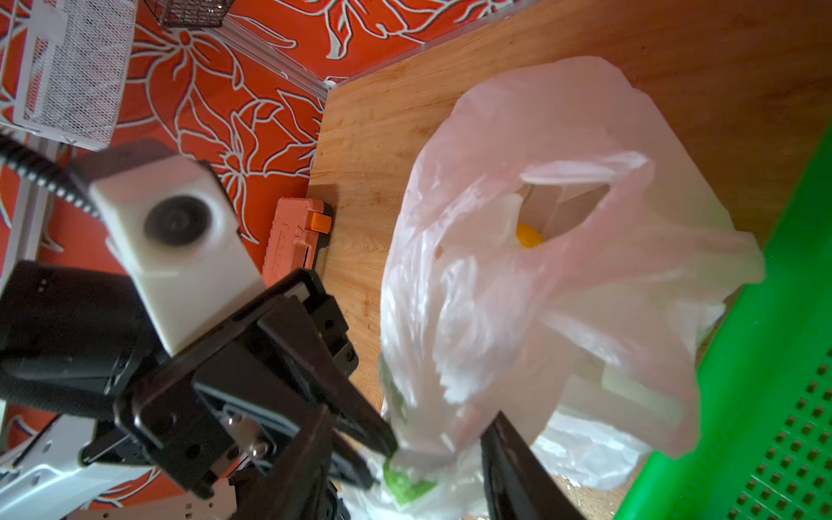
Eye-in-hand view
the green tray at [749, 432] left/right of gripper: right
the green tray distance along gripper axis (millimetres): 64
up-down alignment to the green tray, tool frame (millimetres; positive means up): -99
